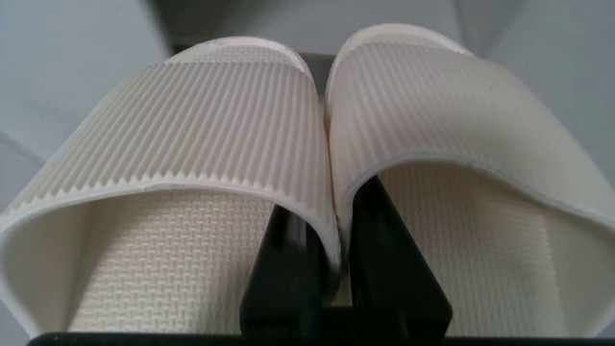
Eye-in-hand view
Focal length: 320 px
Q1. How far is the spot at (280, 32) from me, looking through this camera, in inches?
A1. 13.0 in

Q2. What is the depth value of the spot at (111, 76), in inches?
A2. 11.1 in

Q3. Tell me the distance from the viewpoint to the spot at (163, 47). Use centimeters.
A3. 24.6 cm

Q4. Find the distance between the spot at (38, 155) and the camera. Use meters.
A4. 0.427 m

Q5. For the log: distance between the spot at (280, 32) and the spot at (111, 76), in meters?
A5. 0.168 m

